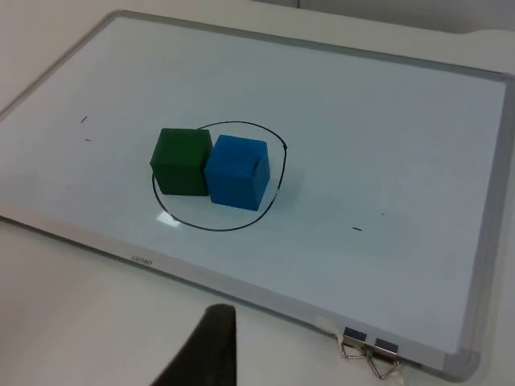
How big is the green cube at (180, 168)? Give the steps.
Real size: about 6.7 cm
Edge pixels: (179, 195), (182, 129)
Size in pixels = sqrt((182 - 179)^2 + (195 - 129)^2) = 66 px
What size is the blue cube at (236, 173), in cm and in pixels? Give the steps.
Real size: about 6.8 cm
Edge pixels: (231, 205), (243, 138)
Size in pixels = sqrt((243 - 231)^2 + (205 - 138)^2) = 68 px
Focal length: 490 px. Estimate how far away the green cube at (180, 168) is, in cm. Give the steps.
Depth = focal length * real size / size in pixels = 490 * 6.7 / 66 = 49.7 cm
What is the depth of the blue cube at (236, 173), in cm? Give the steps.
Depth = focal length * real size / size in pixels = 490 * 6.8 / 68 = 49.0 cm
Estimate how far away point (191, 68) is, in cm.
65.5
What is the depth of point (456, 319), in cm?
40.4
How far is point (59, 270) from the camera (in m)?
0.469
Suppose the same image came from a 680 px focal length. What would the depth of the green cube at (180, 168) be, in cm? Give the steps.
Depth = focal length * real size / size in pixels = 680 * 6.7 / 66 = 69.0 cm
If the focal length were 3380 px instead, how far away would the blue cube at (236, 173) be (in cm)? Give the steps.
Depth = focal length * real size / size in pixels = 3380 * 6.8 / 68 = 338.0 cm
